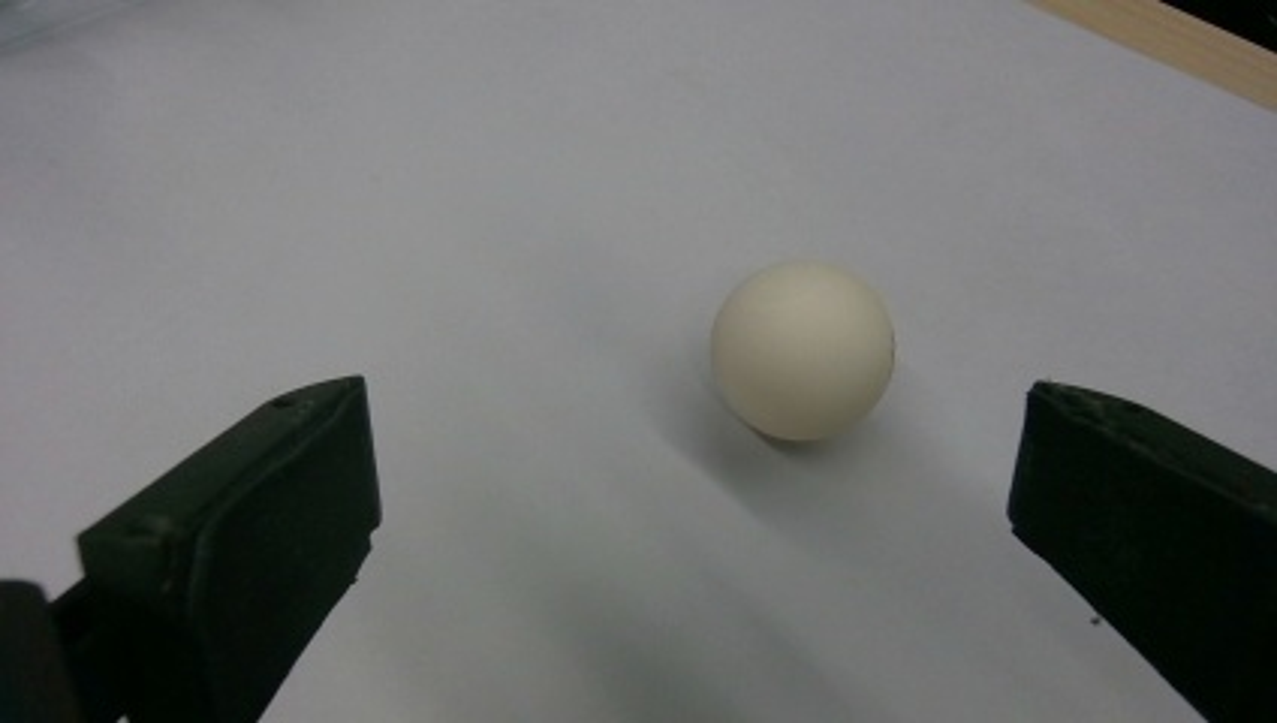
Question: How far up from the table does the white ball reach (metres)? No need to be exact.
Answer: 0.04 m

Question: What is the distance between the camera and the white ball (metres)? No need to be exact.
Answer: 0.13 m

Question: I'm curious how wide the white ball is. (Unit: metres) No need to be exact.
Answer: 0.04 m

